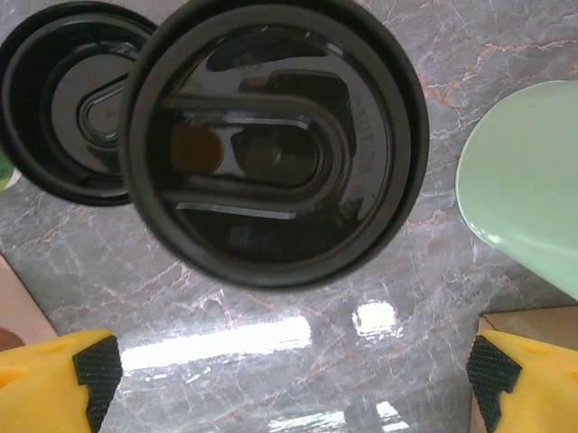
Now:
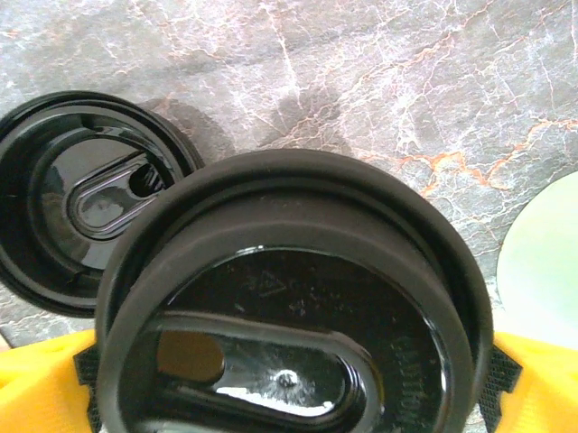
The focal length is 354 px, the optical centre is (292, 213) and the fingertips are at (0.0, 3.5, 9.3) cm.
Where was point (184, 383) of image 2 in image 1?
[193, 175]
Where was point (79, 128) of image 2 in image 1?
[89, 43]
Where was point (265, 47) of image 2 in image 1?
out of view
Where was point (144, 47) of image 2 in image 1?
out of view
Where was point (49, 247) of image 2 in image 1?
[61, 153]
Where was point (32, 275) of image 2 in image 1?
[51, 171]
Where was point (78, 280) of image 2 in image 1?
[88, 182]
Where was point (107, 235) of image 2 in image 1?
[111, 143]
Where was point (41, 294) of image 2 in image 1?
[60, 185]
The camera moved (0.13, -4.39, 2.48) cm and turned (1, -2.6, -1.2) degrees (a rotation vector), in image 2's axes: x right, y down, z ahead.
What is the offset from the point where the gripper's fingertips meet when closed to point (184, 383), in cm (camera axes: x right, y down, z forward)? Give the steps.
Same point in image 1: (193, 175)
Lens distortion: small
With the camera's turn undone = (193, 175) rotated by (-1, 2.6, 1.2) degrees = (211, 180)
Disparity in y = 180 - 383 = -203 px
Pixels from centre = 180 - 213 = -33 px
Depth = (focal length · move down - pixels from centre · move ahead) / disparity = (354 · (-4.39) - (-33) · 2.48) / (-203) = (-1554.06 - (-81.84)) / (-203) = -1472.22 / (-203) = 7.3 cm
Right of the camera = (x - centre x) · depth / focal length = (184 - 292) · 7.3 / 354 = -2.2 cm
Down from the camera = (y - centre y) · depth / focal length = (383 - 213) · 7.3 / 354 = 3.5 cm
Offset = (right, down, depth) - fingertips = (-2.2, 3.5, 7.3) - (0.0, 3.5, 9.3) = (-2.2, 0.0, -2.0) cm
Would closing now pinch that exact spot? maybe
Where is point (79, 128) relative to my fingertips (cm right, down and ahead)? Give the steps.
Same point in image 1: (89, 43)
Lens distortion: small
With the camera's turn undone = (89, 43) rotated by (-1, 2.6, 1.2) degrees = (115, 51)
Disparity in y = 51 - 128 = -77 px
Pixels from centre = 51 - 213 = -162 px
Depth = (focal length · move down - pixels from centre · move ahead) / disparity = (354 · (-4.39) - (-162) · 2.48) / (-77) = (-1554.06 - (-401.76)) / (-77) = -1152.3 / (-77) = 15.0 cm
Right of the camera = (x - centre x) · depth / focal length = (79 - 292) · 15.0 / 354 = -9.0 cm
Down from the camera = (y - centre y) · depth / focal length = (128 - 213) · 15.0 / 354 = -3.6 cm
Offset = (right, down, depth) - fingertips = (-9.0, -3.6, 15.0) - (0.0, 3.5, 9.3) = (-9.0, -7.1, 5.7) cm
Would closing now pinch that exact spot? no
